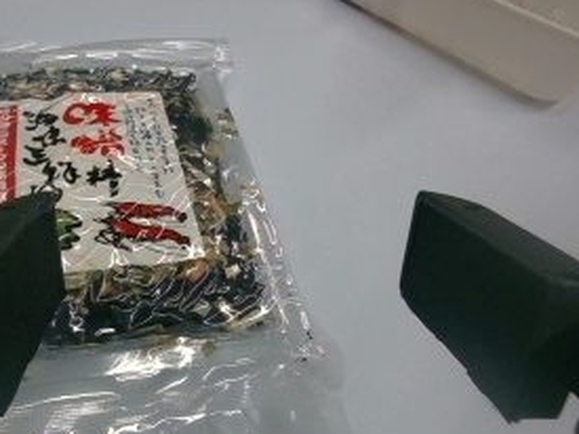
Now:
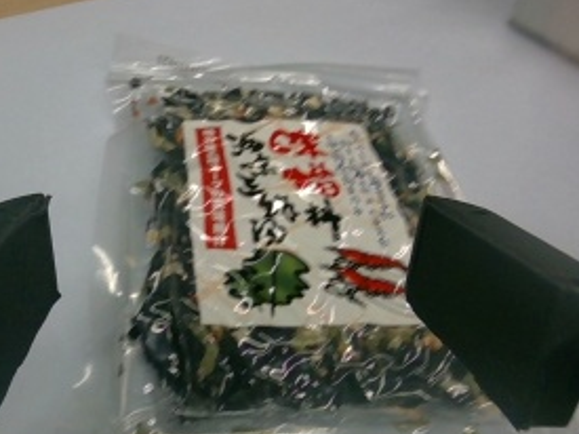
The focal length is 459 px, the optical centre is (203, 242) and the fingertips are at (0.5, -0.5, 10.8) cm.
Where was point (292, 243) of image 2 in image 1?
[68, 202]
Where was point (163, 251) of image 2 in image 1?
out of view
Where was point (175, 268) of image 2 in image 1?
out of view
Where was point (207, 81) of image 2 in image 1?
[14, 64]
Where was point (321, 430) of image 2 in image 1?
[75, 360]
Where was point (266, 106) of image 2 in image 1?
[68, 83]
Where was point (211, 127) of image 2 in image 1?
[9, 106]
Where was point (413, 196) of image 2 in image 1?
[198, 151]
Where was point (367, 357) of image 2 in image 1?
[124, 293]
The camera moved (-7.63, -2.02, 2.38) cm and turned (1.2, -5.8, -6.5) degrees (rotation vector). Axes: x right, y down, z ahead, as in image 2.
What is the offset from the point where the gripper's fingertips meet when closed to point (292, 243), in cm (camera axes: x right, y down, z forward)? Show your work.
Same point in image 1: (68, 202)
Lens distortion: small
Without the rotation = (68, 202) rotated by (-1.2, 5.8, 6.5) degrees = (122, 200)
Disparity in x = 122 - 292 = -170 px
Pixels from centre = 122 - 203 = -81 px
Depth = (focal length · move right - pixels from centre · move ahead) / disparity = (459 · (-7.63) - (-81) · 2.38) / (-170) = (-3502.17 - (-192.78)) / (-170) = -3309.39 / (-170) = 19.5 cm
Right of the camera = (x - centre x) · depth / focal length = (292 - 203) · 19.5 / 459 = 3.8 cm
Down from the camera = (y - centre y) · depth / focal length = (243 - 242) · 19.5 / 459 = 0.0 cm
Offset = (right, down, depth) - fingertips = (3.8, 0.0, 19.5) - (0.5, -0.5, 10.8) = (3.3, 0.5, 8.7) cm
Between the fingers? no
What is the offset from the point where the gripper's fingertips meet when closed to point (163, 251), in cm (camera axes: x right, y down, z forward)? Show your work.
Same point in image 1: out of view, so can't triangulate
Depth ≈ 18.4 cm
Right of the camera = (x - centre x) · depth / focal length = (163 - 203) · 18.4 / 459 = -1.6 cm
Down from the camera = (y - centre y) · depth / focal length = (251 - 242) · 18.4 / 459 = 0.4 cm
Offset = (right, down, depth) - fingertips = (-1.6, 0.4, 18.4) - (0.5, -0.5, 10.8) = (-2.1, 0.9, 7.6) cm
Between the fingers? no
